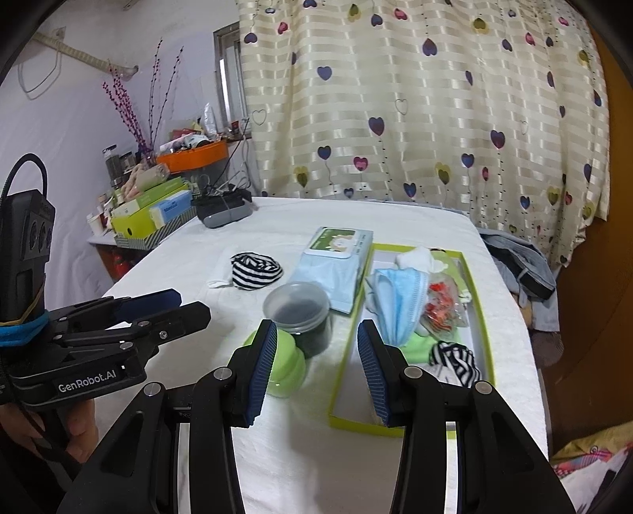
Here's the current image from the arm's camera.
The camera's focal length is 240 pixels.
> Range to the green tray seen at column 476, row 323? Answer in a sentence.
Measured from the camera, the green tray seen at column 476, row 323 is 23.9 cm away.
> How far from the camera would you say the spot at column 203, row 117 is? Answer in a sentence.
The spot at column 203, row 117 is at a depth of 79.4 cm.
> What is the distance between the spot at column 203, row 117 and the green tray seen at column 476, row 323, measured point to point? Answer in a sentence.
The direct distance between the spot at column 203, row 117 and the green tray seen at column 476, row 323 works out to 109.3 cm.
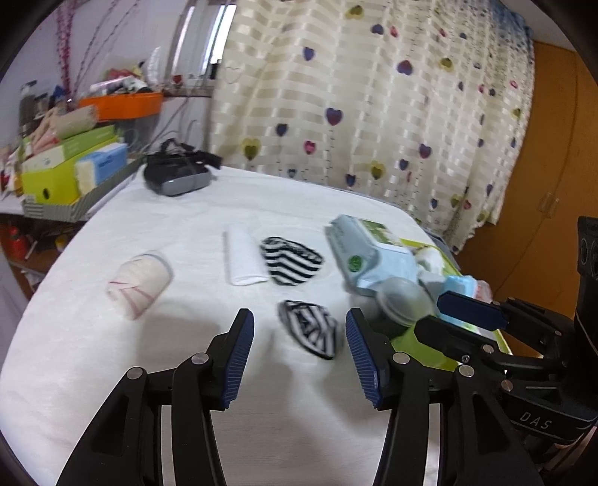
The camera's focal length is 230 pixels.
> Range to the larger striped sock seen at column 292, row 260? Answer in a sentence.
Measured from the camera, the larger striped sock seen at column 292, row 260 is 27.1 cm away.
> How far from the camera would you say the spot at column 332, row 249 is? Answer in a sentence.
The spot at column 332, row 249 is at a depth of 38.0 cm.
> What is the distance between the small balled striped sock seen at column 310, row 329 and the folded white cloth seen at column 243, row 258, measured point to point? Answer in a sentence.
The direct distance between the small balled striped sock seen at column 310, row 329 and the folded white cloth seen at column 243, row 258 works out to 12.1 cm.
